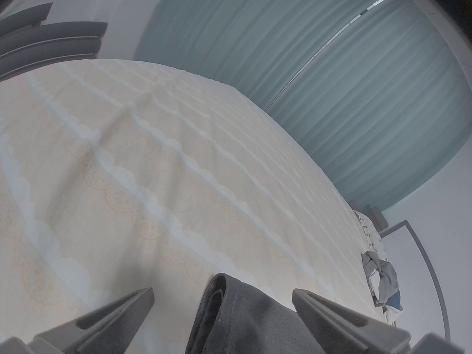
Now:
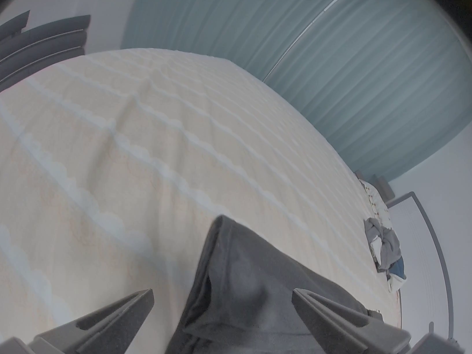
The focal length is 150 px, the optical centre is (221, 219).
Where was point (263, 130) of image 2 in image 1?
[267, 160]
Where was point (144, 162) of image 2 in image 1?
[126, 191]
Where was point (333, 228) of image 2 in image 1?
[336, 268]
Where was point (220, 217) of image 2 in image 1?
[220, 272]
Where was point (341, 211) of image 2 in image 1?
[342, 247]
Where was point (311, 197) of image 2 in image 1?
[316, 235]
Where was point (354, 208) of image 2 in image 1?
[352, 241]
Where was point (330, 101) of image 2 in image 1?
[328, 132]
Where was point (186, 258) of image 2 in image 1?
[173, 330]
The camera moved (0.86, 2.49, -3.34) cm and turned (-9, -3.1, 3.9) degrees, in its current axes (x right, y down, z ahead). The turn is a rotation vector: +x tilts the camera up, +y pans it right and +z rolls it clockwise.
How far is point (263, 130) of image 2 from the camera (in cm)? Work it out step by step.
Same point in image 1: (267, 160)
Lens distortion: too large to triangulate
Depth by eye ≈ 31.4 cm
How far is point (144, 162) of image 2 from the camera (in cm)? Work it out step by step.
Same point in image 1: (126, 191)
Lens distortion: too large to triangulate
Depth by eye ≈ 13.9 cm
